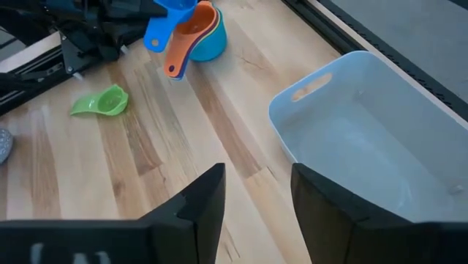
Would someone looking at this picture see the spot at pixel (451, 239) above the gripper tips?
No
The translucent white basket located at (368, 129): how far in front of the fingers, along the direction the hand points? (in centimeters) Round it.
Approx. 19cm
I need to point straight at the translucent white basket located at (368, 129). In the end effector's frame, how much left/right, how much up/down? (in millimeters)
159mm to the right, then 46mm down
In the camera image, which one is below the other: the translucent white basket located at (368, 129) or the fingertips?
The fingertips
